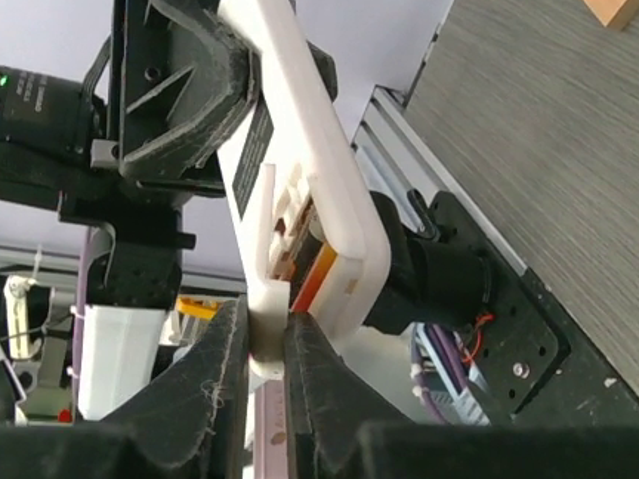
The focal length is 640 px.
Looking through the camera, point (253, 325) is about 142 millimetres away.
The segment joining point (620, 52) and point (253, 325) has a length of 369 millimetres.
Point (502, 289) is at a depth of 474 millimetres.
